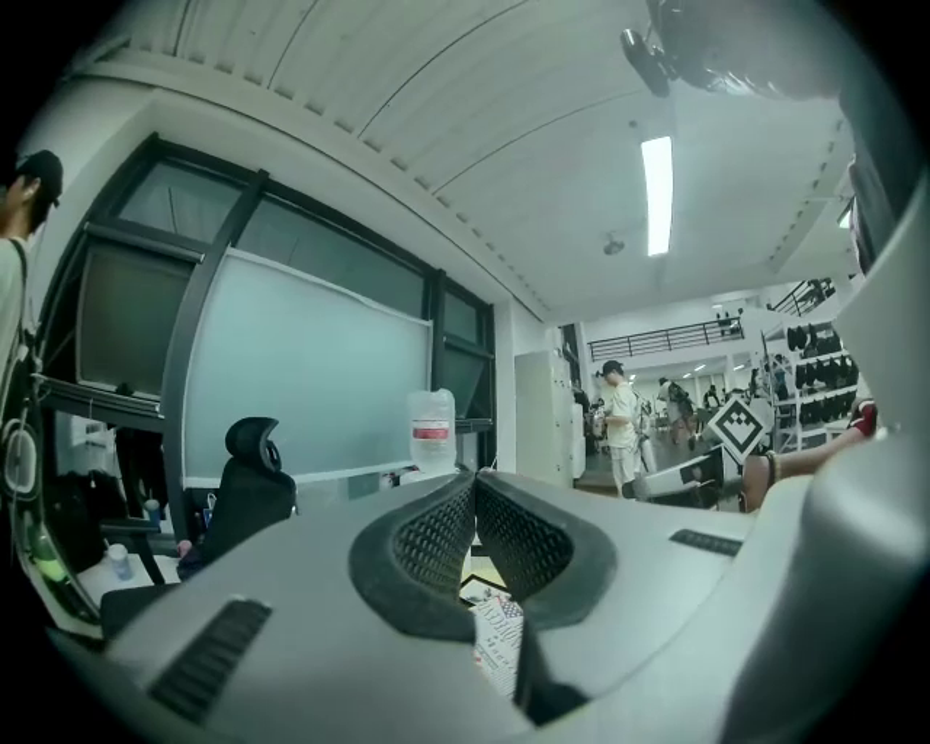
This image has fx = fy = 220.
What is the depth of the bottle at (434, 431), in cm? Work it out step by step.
True span ≈ 22.5 cm
Opposite edges: (411, 433), (453, 431)
Span in the image = √((453 - 411)² + (433 - 431)²) = 42 px
Depth = focal length · true span / span in the image = 220 · 22.5 / 42 = 117.9 cm
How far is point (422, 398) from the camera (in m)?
1.154
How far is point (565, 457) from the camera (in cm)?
224.7
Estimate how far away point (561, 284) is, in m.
2.709
